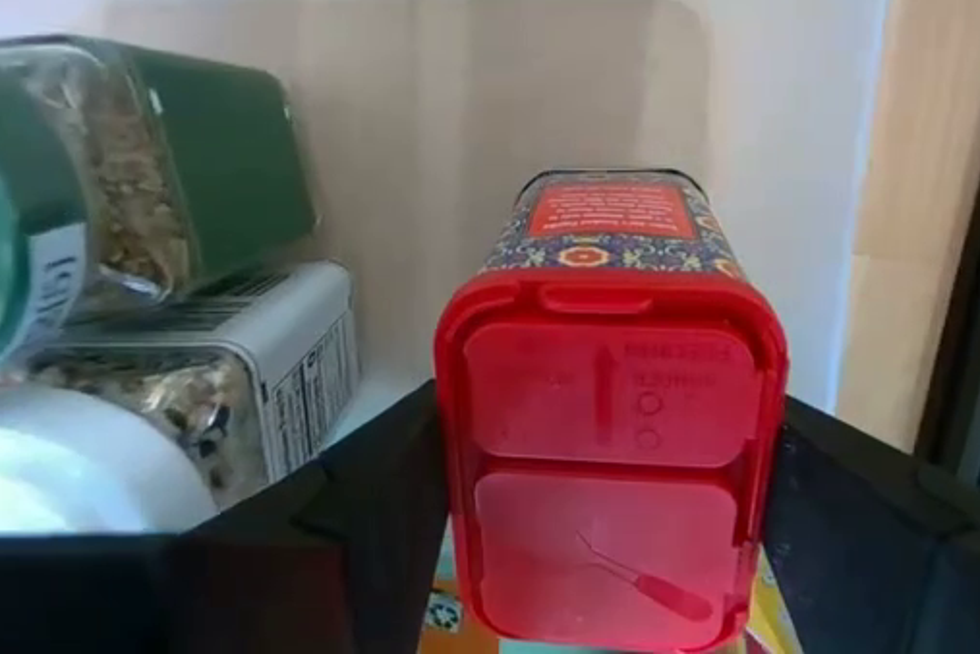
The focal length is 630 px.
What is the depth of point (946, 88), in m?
0.171
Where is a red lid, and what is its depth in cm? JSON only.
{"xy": [611, 366], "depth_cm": 8.1}
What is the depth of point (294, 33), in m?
0.165
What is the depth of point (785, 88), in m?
0.171
